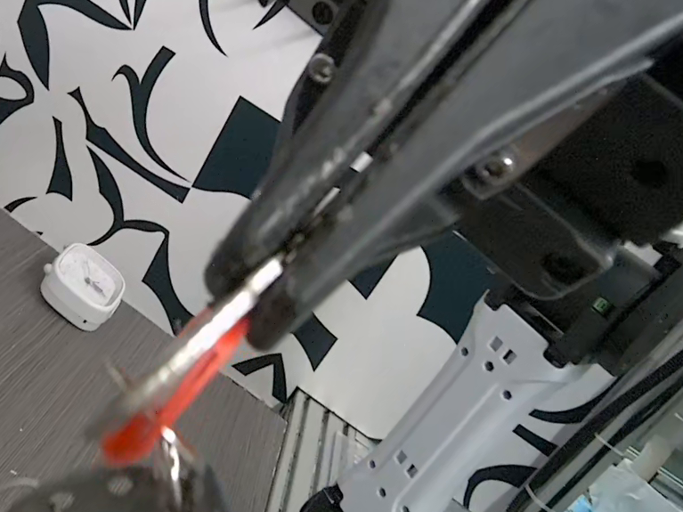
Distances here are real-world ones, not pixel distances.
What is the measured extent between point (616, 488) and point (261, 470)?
1.650ft

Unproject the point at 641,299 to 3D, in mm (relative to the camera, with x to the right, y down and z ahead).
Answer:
(168, 19, 424)

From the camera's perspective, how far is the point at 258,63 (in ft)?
2.367

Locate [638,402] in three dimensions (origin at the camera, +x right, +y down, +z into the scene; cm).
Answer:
(30.1, 14.0, 79.0)

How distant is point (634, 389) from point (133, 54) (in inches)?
26.92

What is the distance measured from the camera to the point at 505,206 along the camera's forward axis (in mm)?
142

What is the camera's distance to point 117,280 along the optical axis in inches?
28.61

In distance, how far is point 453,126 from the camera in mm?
84

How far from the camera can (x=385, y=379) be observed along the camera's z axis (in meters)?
0.844

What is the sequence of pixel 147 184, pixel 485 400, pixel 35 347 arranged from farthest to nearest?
pixel 147 184 > pixel 35 347 > pixel 485 400

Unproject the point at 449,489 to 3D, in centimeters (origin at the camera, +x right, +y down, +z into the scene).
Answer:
(6.7, 15.1, 48.8)

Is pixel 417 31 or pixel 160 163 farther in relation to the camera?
pixel 160 163

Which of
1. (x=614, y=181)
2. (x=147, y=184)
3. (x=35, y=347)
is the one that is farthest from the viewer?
(x=147, y=184)

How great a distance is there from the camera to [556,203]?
0.460 ft

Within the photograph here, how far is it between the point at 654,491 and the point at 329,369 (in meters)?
0.426

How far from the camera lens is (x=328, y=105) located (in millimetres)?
80

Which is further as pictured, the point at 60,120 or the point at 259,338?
the point at 60,120

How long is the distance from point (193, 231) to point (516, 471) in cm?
49.0

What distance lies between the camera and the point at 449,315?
31.84 inches

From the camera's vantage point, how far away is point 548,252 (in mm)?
145

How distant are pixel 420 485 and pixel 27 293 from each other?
0.464 metres

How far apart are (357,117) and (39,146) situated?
2.722ft

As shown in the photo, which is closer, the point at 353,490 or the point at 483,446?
the point at 483,446
